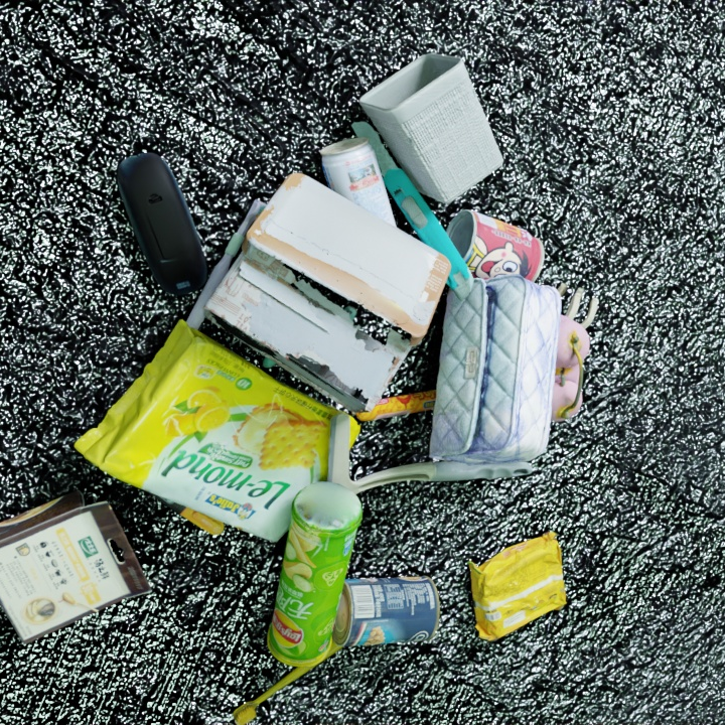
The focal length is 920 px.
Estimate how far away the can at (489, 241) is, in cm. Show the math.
Edge pixels: (446, 229), (543, 263)
Physical size parallel to the image plane ≈ 11.0 cm
Apparent size = √((543 − 446)² + (263 − 229)²) = 103 px
Distance from the camera = focal length × physical size / apparent size = 920 × 11.0 / 103 = 98.3 cm
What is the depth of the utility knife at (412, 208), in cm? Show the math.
Edge pixels: (359, 122), (468, 291)
Physical size parallel to the image plane ≈ 20.3 cm
Apparent size = √((468 − 359)² + (291 − 122)²) = 201 px
Distance from the camera = focal length × physical size / apparent size = 920 × 20.3 / 201 = 92.9 cm
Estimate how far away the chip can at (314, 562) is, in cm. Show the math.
Edge pixels: (334, 483), (287, 665)
Physical size parallel to the image plane ≈ 19.9 cm
Apparent size = √((334 − 287)² + (665 − 483)²) = 188 px
Distance from the camera = focal length × physical size / apparent size = 920 × 19.9 / 188 = 97.4 cm
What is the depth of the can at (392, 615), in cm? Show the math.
Edge pixels: (336, 614), (439, 611)
Physical size parallel to the image plane ≈ 11.9 cm
Apparent size = √((439 − 336)² + (614 − 611)²) = 103 px
Distance from the camera = focal length × physical size / apparent size = 920 × 11.9 / 103 = 106.3 cm
